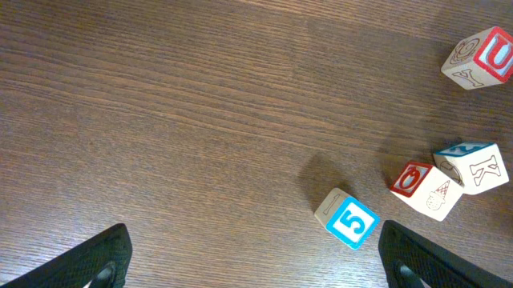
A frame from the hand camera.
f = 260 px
(1) Give me the fingertip distance to the block at (x=469, y=161). Say it as you would aloud.
Solution: eighteen centimetres
